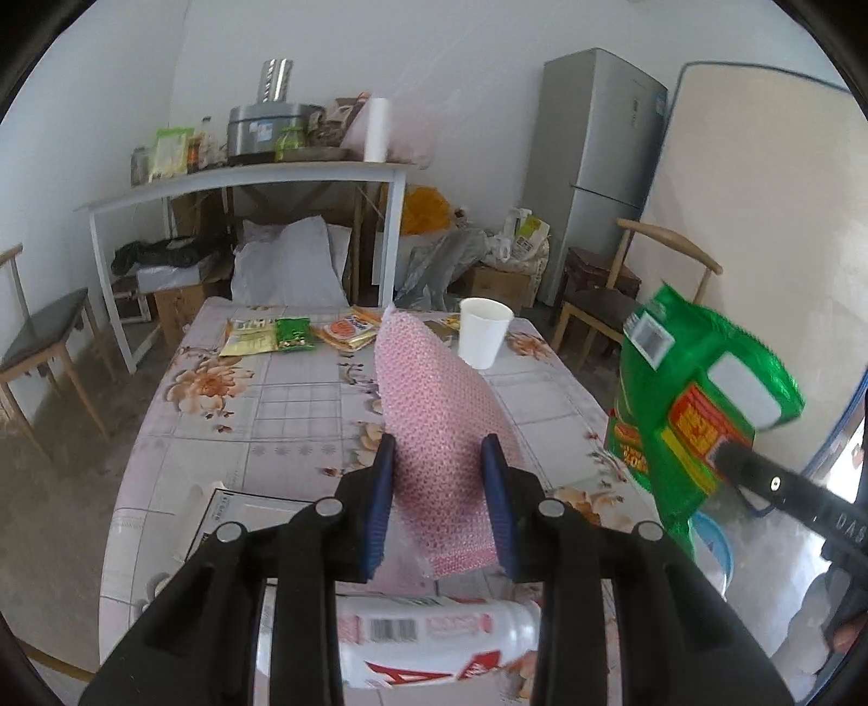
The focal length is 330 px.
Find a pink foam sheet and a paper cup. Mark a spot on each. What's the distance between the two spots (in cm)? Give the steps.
Pink foam sheet: pixel (439, 424), depth ≈ 11.2 cm
Paper cup: pixel (482, 339), depth ≈ 44.0 cm
Gap across the image ≈ 8.3 cm
Depth gap = 44.0 - 11.2 = 32.8 cm
Total distance = sqrt(gap across the image^2 + depth gap^2) = sqrt(8.3^2 + 32.8^2) = 33.8 cm
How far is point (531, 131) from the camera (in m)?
1.725
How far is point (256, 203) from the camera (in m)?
1.518
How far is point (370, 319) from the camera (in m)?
0.509
